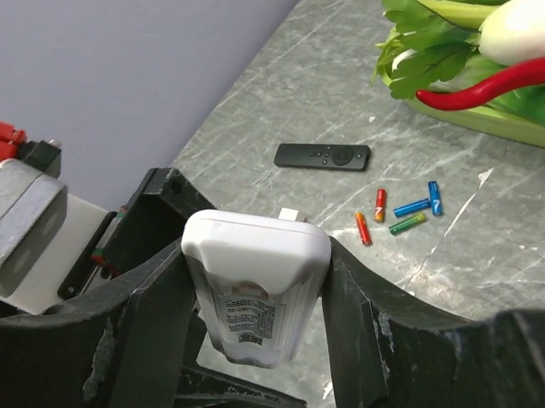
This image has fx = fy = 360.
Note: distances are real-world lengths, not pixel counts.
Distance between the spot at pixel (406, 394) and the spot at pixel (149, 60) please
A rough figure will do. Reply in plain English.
My estimate is 703 millimeters.
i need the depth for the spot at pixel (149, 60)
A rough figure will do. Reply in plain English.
Around 650 millimeters.
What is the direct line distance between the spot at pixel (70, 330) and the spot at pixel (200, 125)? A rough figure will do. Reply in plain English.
Roughly 709 millimeters in a straight line.
